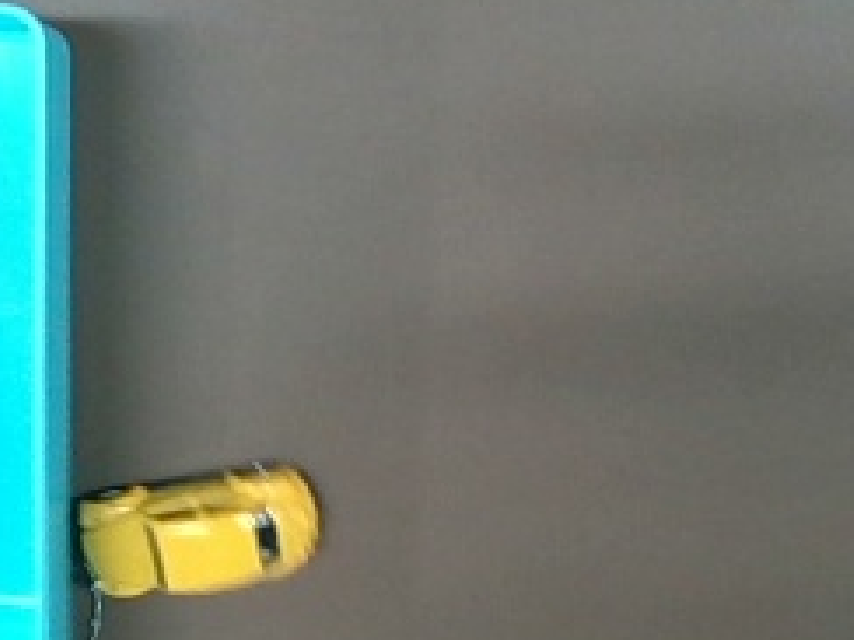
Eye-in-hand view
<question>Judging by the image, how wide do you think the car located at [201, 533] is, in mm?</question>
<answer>50 mm.</answer>
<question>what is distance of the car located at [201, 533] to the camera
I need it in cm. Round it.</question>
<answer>59 cm.</answer>
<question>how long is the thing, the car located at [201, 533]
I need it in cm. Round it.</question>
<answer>11 cm.</answer>
